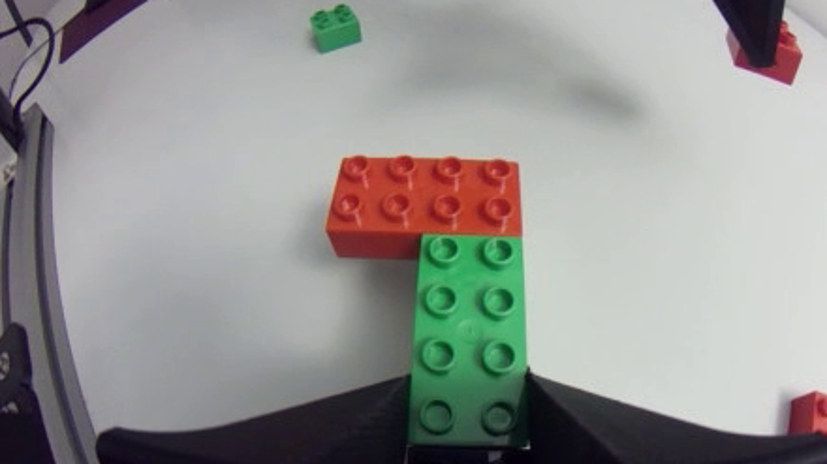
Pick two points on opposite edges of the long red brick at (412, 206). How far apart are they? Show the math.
Real size ≈ 6.3 cm
Opposite edges: (329, 206), (519, 206)
Apparent size = 519 − 329 = 190 px
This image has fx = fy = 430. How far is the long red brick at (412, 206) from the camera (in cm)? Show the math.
Distance = focal length × real size ÷ apparent size = 430 × 6.3 ÷ 190 = 14.3 cm
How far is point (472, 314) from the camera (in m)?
0.124
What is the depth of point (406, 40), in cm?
27.3
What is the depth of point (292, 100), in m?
0.240
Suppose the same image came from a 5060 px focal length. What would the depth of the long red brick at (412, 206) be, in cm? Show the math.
Distance = focal length × real size ÷ apparent size = 5060 × 6.3 ÷ 190 = 167.8 cm
